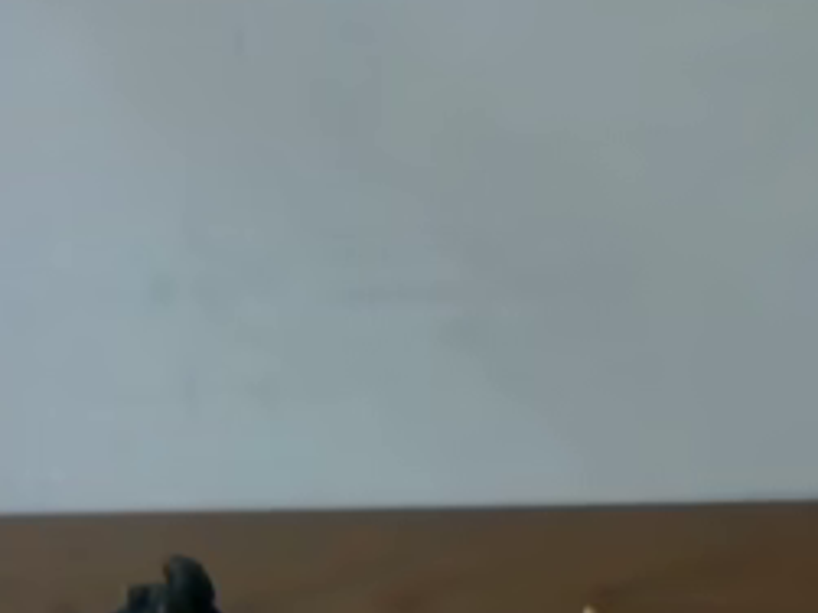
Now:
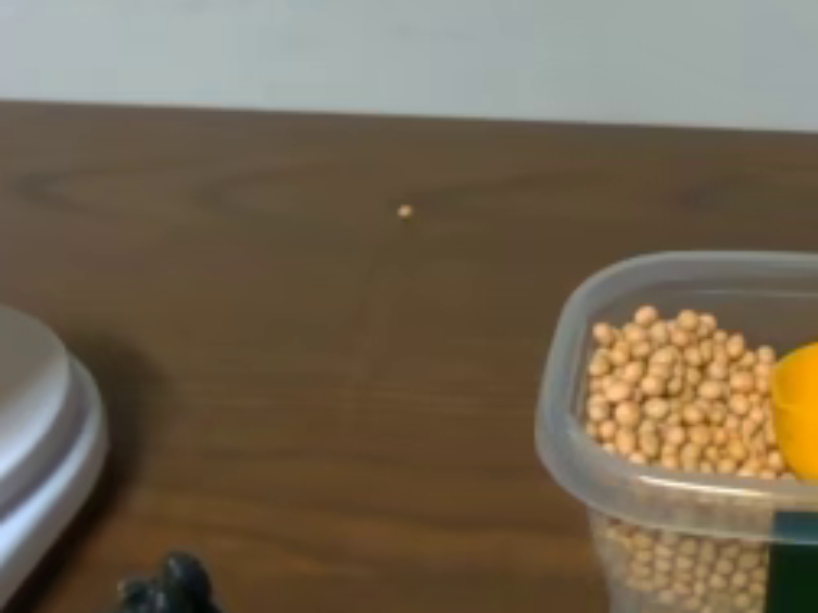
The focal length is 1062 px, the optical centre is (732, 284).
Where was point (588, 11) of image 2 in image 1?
[749, 399]
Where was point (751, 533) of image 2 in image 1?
out of view
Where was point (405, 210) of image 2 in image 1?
[590, 611]
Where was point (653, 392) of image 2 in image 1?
out of view
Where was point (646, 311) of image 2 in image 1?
out of view
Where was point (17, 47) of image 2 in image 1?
[249, 466]
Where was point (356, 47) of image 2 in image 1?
[540, 446]
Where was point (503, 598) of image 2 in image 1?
out of view
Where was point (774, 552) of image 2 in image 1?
out of view
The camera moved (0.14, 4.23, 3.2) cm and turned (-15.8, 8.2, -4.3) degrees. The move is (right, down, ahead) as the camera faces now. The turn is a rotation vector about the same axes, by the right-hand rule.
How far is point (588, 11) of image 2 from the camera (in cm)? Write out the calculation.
Same point in image 1: (749, 399)
Lens distortion: small
Corrected for the turn = (749, 399) rotated by (15.8, -8.2, 4.3) degrees = (597, 99)
Parallax in y = 99 - 11 = 88 px
Pixels from centre = 99 - 284 = -185 px
Depth = (focal length * move down - pixels from centre * move ahead) / parallax = (1062 * 4.23 - (-185) * 3.2) / 88 = (4492.26 - (-592)) / 88 = 5084.26 / 88 = 57.8 cm
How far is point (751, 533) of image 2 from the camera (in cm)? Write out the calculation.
Same point in image 1: out of view, so can't triangulate
Depth by eye: about 25.0 cm
